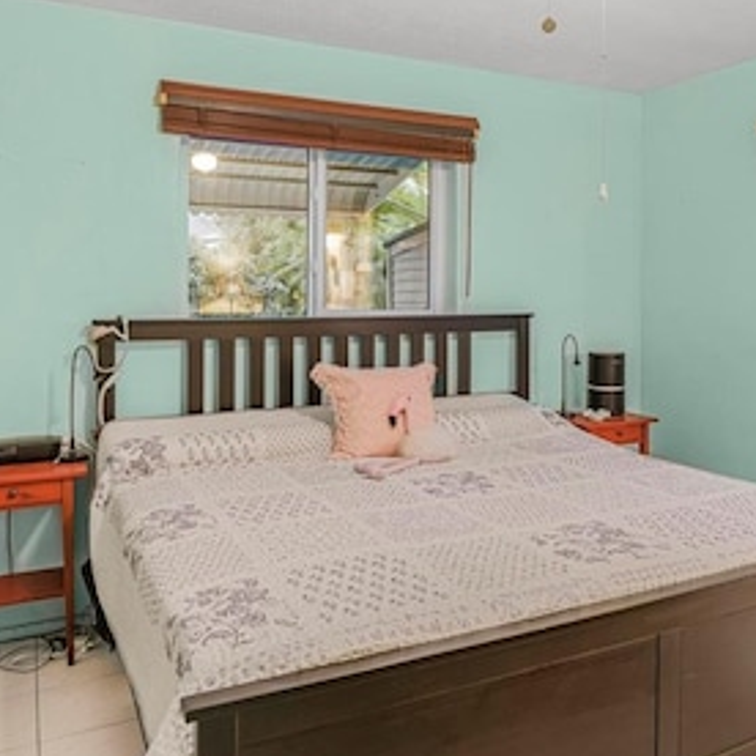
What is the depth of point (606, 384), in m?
4.160
